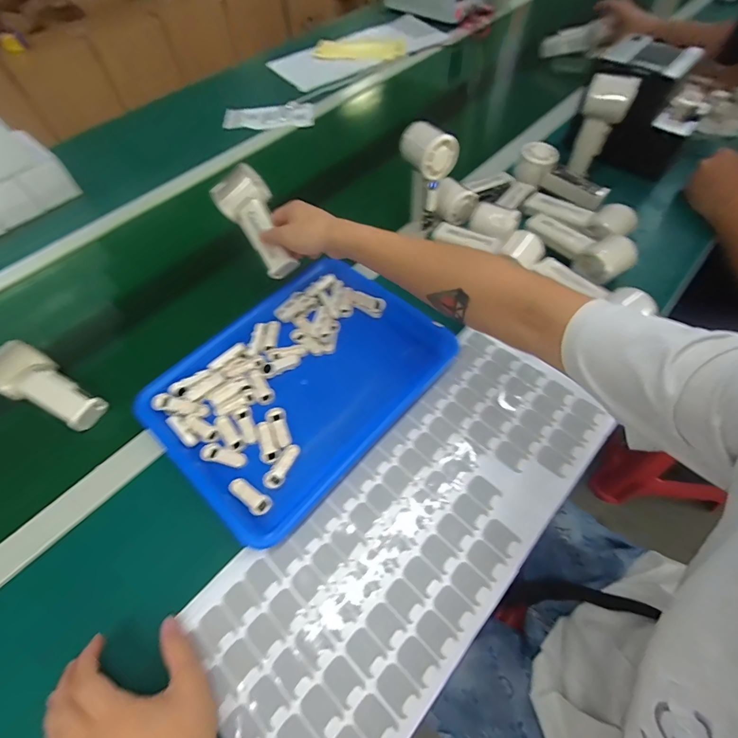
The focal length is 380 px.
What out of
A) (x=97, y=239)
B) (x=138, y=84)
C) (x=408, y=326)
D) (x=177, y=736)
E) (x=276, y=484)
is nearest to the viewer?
(x=177, y=736)

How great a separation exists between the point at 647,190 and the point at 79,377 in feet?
4.186

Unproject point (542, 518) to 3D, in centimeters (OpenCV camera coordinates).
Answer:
(17.4, 15.0, 38.0)

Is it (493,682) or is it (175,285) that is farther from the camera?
(175,285)

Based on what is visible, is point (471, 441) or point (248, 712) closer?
point (248, 712)

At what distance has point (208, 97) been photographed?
0.936 metres

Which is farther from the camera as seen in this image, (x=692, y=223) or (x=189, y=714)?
(x=692, y=223)

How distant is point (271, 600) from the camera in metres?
0.355

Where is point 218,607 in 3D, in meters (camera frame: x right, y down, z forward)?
(-0.141, 0.223, 0.354)

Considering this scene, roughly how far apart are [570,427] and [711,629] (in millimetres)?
224

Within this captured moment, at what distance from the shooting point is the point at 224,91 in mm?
921

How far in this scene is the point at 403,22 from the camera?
1234mm

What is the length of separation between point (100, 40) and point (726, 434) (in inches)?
103.29

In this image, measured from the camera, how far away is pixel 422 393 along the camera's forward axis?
465 mm

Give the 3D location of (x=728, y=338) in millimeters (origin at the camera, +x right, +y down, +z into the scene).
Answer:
(230, -19, 241)

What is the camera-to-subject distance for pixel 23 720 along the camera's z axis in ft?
1.291

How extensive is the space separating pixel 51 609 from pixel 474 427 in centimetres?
57.8

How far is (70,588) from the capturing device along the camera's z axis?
508 millimetres

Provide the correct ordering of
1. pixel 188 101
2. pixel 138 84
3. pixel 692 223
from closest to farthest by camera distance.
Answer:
pixel 692 223 < pixel 188 101 < pixel 138 84

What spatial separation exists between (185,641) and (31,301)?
821 mm

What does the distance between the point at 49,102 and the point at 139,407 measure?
2229mm

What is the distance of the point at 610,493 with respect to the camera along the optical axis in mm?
1067

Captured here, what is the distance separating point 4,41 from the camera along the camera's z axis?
1.739 m
